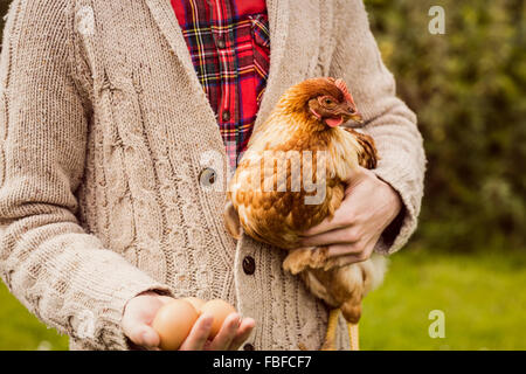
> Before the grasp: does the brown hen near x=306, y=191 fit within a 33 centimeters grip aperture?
Yes.
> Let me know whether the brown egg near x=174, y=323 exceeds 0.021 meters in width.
Yes.
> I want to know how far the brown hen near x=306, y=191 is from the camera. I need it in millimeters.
Around 1006 millimeters.
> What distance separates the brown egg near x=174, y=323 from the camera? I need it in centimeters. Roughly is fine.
Around 86 centimeters.
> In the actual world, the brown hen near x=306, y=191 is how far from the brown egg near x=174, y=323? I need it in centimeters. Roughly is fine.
Around 25 centimeters.
